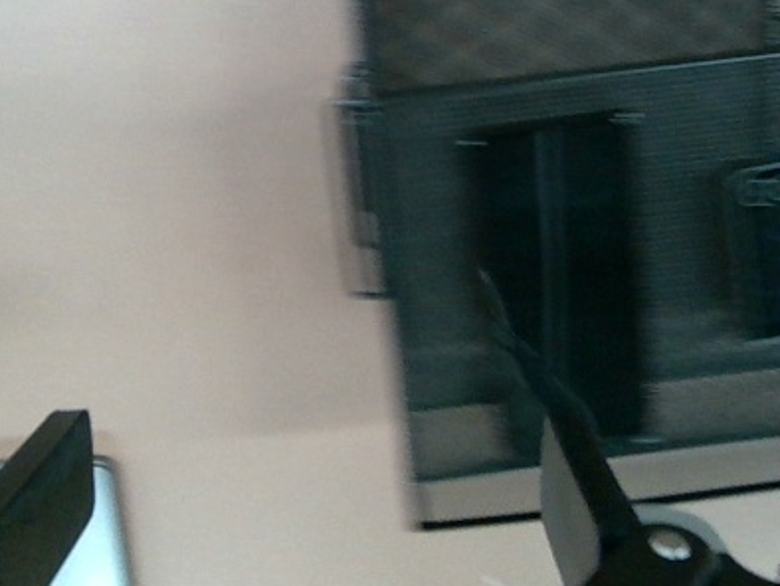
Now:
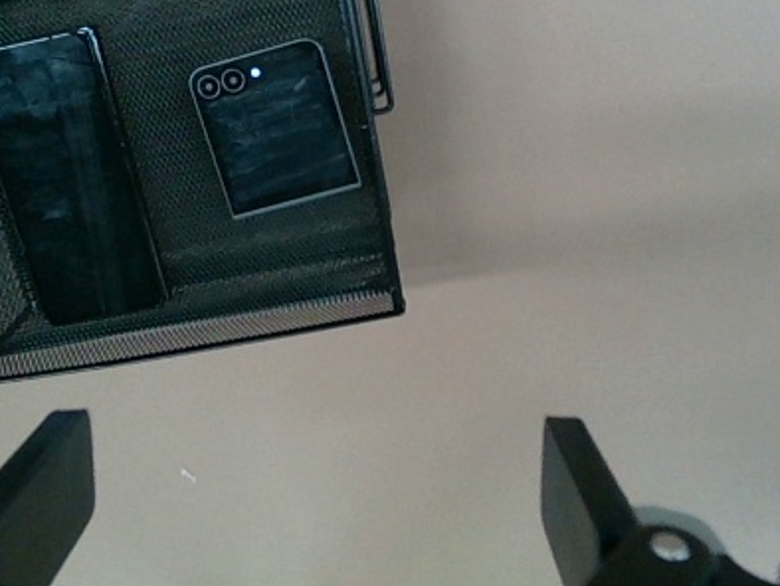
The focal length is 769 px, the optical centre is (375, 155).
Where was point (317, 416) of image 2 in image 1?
hidden
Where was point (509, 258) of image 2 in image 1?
out of view
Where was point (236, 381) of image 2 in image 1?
hidden
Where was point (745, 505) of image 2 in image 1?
out of view
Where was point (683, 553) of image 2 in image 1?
on the gripper
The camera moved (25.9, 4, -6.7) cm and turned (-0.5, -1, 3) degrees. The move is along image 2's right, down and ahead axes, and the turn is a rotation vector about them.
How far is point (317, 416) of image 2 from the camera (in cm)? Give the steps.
Same point in image 1: hidden, so can't triangulate
Estimated depth ≈ 59.4 cm
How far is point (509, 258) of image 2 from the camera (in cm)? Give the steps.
Same point in image 1: out of view, so can't triangulate
Estimated depth ≈ 56.8 cm
